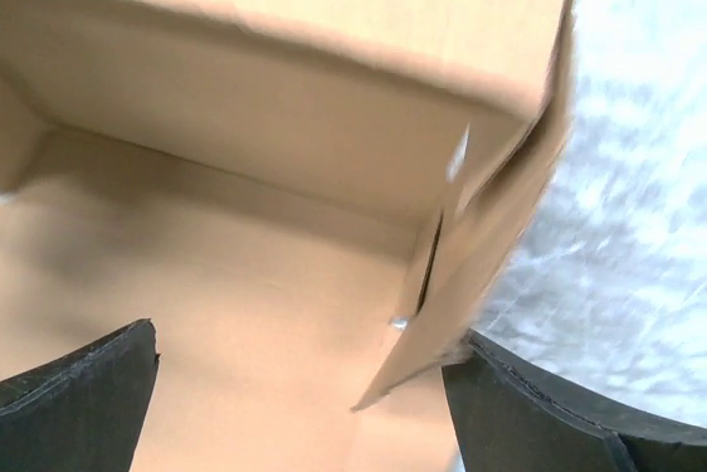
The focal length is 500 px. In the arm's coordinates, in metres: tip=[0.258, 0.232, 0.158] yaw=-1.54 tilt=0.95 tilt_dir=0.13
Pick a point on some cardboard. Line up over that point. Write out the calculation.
Cardboard: at (252, 161)
Where the gripper would land: (342, 320)
Offset right in the image ≈ -0.049 m
Offset up in the image ≈ 0.092 m
Image right, in the arm's axes = (cos(yaw), sin(yaw)) = (cos(-1.54), sin(-1.54)) = (0.031, -1.000)
Image up, in the arm's axes = (-sin(yaw), cos(yaw)) = (1.000, 0.031)
Move = offset right × image right + offset up × image up = -0.049 × (0.031, -1.000) + 0.092 × (1.000, 0.031) = (0.090, 0.052) m
Target = tip + move = (0.258, 0.232) + (0.090, 0.052) = (0.348, 0.284) m
Distance to move = √(0.090² + 0.052²) = 0.104 m
Lined up before moving (within 0.02 m)? 0.104 ≥ 0.02, so no
